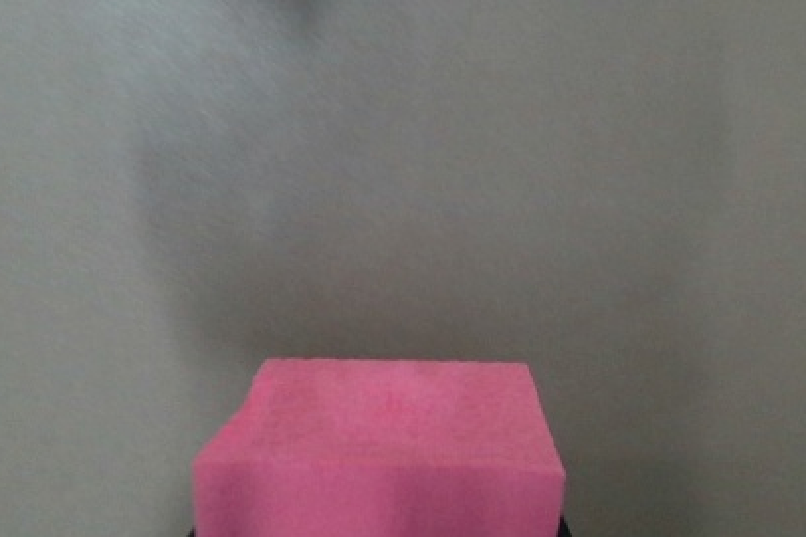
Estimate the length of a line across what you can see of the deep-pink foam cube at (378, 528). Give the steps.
True span ≈ 5.5 cm
Opposite edges: (197, 528), (557, 528)
Apparent span = 557 - 197 = 360 px
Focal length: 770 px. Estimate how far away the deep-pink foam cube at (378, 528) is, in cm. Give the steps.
Distance from the camera = focal length · true span / apparent span = 770 · 5.5 / 360 = 11.8 cm
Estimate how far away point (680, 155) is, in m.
0.20
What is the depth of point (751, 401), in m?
0.21
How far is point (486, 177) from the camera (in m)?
0.20
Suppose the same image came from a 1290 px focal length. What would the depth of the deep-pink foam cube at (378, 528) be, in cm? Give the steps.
Distance from the camera = focal length · true span / apparent span = 1290 · 5.5 / 360 = 19.7 cm
